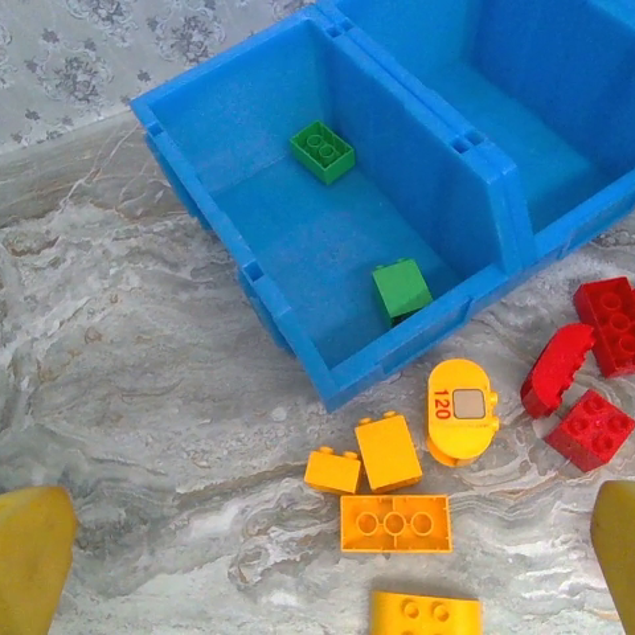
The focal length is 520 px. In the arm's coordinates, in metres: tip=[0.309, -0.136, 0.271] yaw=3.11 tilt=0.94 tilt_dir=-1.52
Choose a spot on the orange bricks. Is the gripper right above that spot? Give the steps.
Orange bricks: pixel (396, 523)
Where the gripper would land: (374, 569)
Gap right in the picture ~ 0.014 m
Gap up in the picture ~ 0.024 m
Picture right, in the arm's axes = (cos(yaw), sin(yaw)) = (cos(3.11), sin(3.11)) = (-1.000, 0.032)
Picture up, in the arm's axes = (-sin(yaw), cos(yaw)) = (-0.032, -1.000)
Move = gap right * picture right + gap up * picture up = 0.014 * (-1.000, 0.032) + 0.024 * (-0.032, -1.000) = (-0.015, -0.024) m
New position = tip + move = (0.309, -0.136) + (-0.015, -0.024) = (0.294, -0.160) m
Distance to move = sqrt((-0.015)**2 + (-0.024)**2) = 0.028 m
Lined up (within 0.02 m)? 0.028 >= 0.02, so no
